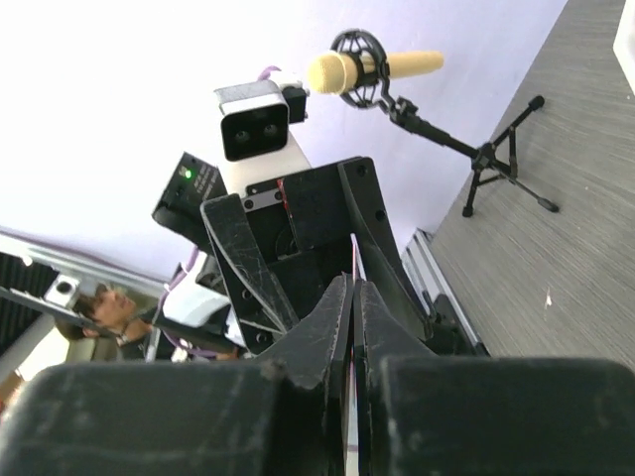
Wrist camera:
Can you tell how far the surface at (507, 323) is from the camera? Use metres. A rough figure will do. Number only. 0.48
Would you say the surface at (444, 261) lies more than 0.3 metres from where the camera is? Yes.
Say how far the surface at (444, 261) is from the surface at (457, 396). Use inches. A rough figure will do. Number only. 27
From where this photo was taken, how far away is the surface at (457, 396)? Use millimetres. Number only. 31
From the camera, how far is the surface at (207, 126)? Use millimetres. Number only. 726
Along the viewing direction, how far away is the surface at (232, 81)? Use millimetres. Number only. 692
